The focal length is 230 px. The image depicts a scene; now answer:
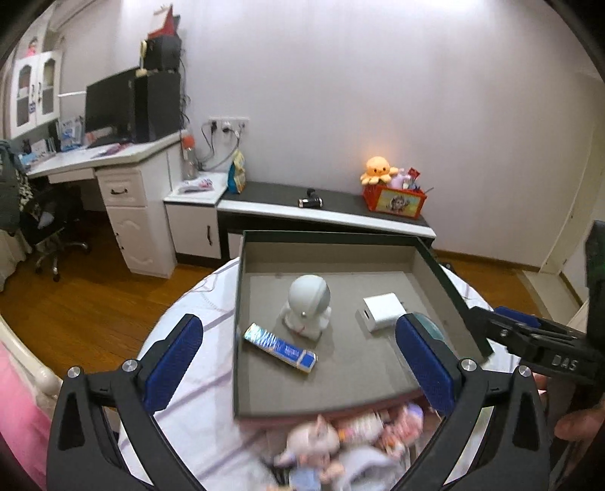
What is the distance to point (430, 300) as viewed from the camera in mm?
307

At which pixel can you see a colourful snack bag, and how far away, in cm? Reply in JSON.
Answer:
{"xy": [237, 177], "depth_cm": 119.2}

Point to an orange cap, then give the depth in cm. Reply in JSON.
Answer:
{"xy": [188, 141], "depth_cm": 111.2}

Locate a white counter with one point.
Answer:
[102, 161]

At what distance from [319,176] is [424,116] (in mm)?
765

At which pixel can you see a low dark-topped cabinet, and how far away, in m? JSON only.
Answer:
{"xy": [329, 213], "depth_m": 1.142}

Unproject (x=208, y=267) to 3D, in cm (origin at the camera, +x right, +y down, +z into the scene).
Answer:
(-52.7, 11.5, 131.6)

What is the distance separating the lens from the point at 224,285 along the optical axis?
0.303 metres

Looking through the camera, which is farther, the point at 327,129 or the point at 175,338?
the point at 327,129

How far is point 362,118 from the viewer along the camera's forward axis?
1.128 m

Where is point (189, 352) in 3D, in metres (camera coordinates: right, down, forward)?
(-0.048, 0.047, 0.089)

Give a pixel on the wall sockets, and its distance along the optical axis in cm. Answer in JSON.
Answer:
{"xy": [226, 122], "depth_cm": 115.6}

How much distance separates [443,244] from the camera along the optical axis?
63.27 inches

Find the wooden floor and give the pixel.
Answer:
(75, 302)

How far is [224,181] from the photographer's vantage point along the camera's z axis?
1224 mm

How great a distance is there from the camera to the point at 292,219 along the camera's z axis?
3.614 feet

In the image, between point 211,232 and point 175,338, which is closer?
point 175,338

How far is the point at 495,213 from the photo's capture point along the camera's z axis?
1.392 meters

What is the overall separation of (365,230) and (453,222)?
0.933m

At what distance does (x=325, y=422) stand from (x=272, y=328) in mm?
135

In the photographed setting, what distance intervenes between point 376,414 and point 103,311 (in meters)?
1.374

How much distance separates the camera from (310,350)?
0.783 feet

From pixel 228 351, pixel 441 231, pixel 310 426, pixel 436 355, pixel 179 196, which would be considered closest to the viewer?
pixel 436 355
